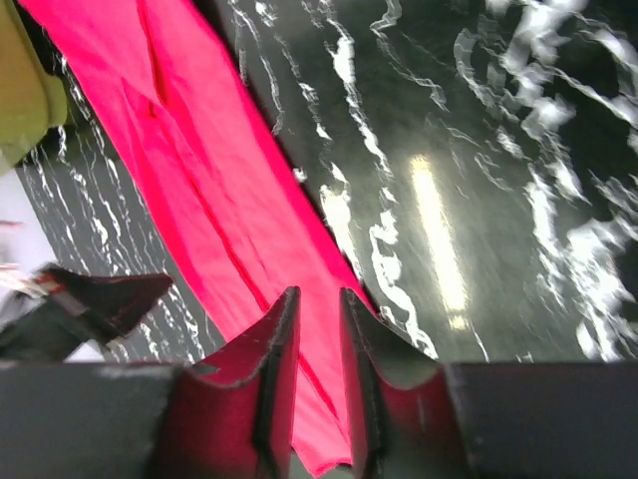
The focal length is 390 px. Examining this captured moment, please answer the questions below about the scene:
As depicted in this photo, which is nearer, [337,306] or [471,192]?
[471,192]

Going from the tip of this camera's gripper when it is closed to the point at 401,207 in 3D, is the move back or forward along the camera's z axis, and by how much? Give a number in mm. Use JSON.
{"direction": "forward", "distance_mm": 139}

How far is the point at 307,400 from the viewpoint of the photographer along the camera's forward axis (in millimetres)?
430

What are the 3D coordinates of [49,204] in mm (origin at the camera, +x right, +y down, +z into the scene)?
(-475, -69, 671)

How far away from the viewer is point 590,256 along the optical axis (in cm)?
22.8

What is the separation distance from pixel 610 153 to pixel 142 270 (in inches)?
21.62

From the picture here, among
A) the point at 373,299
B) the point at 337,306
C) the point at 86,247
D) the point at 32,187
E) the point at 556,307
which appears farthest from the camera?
the point at 32,187

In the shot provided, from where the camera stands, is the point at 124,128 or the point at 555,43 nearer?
the point at 555,43

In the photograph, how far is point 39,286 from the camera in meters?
0.338

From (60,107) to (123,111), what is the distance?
15.4 cm

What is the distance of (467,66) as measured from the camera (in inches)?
9.10

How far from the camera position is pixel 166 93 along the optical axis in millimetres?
371

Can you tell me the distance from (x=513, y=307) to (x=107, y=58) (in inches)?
17.03

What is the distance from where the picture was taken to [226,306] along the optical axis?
0.460m

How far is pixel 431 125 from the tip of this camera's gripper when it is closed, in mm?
161

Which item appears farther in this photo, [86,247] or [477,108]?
[86,247]

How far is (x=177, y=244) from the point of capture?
1.506ft

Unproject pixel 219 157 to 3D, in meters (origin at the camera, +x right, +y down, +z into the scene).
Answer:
(-0.099, -0.083, 0.375)

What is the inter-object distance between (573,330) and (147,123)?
0.424 m

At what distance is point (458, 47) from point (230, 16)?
0.623ft

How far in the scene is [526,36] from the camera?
0.687ft

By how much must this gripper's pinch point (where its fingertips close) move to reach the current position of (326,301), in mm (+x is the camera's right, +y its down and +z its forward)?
(5, 34, 212)

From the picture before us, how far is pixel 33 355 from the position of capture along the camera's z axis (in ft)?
1.122

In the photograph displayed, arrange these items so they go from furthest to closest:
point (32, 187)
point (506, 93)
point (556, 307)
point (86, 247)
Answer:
point (32, 187)
point (86, 247)
point (556, 307)
point (506, 93)

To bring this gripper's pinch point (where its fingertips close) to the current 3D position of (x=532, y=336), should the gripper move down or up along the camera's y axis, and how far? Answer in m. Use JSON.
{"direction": "down", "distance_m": 0.044}

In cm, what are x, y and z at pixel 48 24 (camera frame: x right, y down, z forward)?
(-31.6, -25.2, 44.5)

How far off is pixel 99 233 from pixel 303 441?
0.429 m
